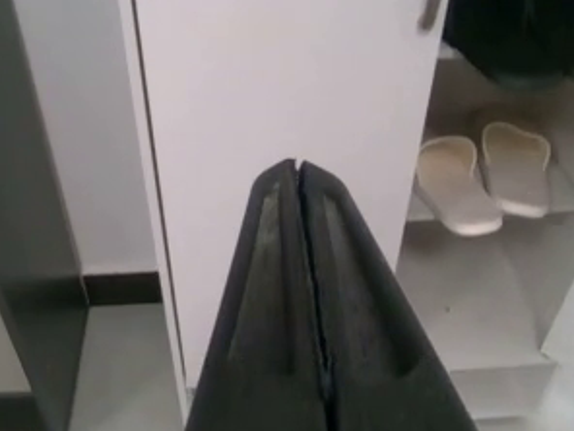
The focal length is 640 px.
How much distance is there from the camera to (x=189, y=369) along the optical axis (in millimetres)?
713

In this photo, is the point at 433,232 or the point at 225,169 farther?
the point at 433,232

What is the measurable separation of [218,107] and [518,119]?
41.9cm

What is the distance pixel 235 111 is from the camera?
0.51 metres

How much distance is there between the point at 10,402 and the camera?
0.73 meters

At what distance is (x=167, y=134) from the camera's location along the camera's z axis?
51.4 cm

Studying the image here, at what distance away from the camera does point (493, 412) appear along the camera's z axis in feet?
2.73

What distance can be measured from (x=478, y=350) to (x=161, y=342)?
44.2cm

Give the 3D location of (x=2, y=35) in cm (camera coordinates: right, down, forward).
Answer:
(-30.0, -18.9, 64.3)

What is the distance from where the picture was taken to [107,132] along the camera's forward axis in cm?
79.2

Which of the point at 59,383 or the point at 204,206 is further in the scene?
the point at 59,383

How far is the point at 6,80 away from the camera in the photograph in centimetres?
65.3

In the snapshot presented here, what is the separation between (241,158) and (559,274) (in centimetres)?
41.7

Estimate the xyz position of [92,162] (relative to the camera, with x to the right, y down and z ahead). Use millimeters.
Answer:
(-257, -70, 817)

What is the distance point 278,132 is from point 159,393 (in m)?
0.49

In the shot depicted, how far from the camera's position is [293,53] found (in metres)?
0.48

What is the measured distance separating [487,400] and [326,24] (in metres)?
0.56

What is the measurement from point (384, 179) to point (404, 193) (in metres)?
0.03

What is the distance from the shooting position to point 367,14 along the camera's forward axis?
469 mm

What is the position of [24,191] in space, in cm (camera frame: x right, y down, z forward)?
(-29.9, -2.7, 69.9)
